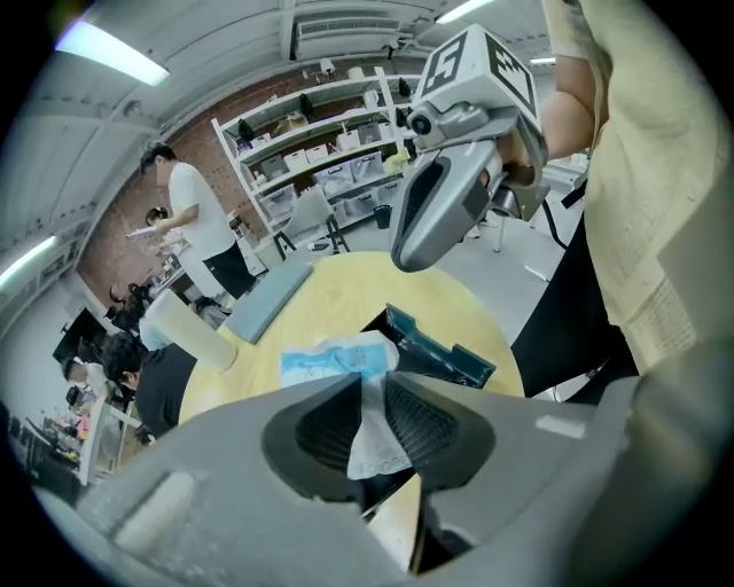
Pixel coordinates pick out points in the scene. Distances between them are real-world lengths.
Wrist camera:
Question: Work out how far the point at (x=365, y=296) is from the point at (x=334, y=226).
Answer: Around 1026 mm.

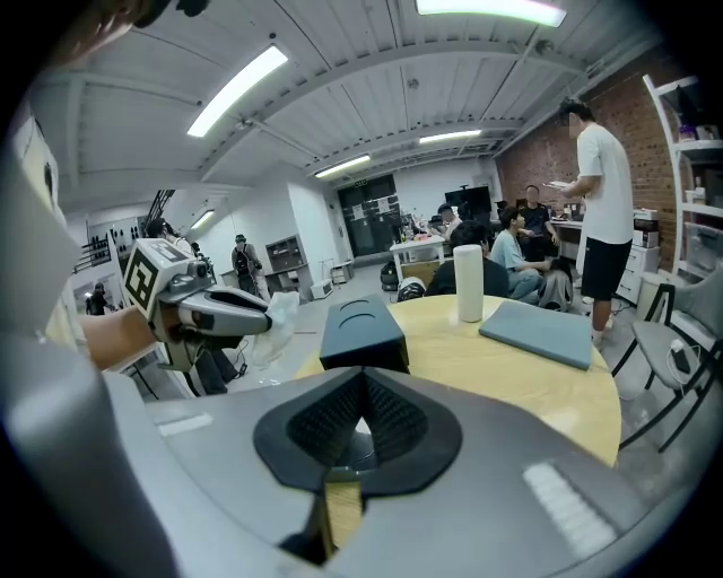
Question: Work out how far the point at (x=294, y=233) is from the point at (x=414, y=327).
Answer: Around 3340 mm.

